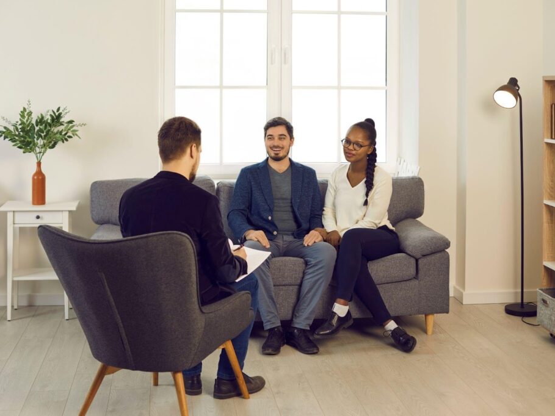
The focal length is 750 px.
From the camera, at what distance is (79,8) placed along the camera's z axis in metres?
4.88

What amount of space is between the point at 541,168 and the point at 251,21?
2.20 meters

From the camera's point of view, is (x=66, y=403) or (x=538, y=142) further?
(x=538, y=142)

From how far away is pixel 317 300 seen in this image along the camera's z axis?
4.10 metres

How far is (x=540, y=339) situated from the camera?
4.19 meters

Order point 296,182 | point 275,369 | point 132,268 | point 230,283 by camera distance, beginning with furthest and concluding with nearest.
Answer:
point 296,182 → point 275,369 → point 230,283 → point 132,268

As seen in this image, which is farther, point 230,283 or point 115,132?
point 115,132

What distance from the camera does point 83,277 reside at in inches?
104

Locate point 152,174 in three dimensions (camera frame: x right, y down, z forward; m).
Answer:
(-0.84, -0.22, 5.02)

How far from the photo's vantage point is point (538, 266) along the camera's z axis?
16.5 feet

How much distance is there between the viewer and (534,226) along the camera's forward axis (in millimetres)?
5000

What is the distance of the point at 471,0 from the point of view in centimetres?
483

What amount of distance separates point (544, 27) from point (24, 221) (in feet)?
11.9

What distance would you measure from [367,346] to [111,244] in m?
1.98

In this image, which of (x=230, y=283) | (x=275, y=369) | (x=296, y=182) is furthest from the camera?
(x=296, y=182)

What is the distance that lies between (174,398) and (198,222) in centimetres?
97

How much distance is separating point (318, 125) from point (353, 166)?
0.89 m

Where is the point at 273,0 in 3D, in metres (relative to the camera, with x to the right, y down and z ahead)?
(-0.03, -1.42, 5.14)

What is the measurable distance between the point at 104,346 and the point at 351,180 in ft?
6.89

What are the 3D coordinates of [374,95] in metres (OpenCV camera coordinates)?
(0.69, -0.80, 5.31)

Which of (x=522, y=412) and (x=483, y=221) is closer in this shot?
(x=522, y=412)

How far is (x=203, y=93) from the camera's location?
5.17 metres

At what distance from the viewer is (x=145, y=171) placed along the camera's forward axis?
16.4 feet
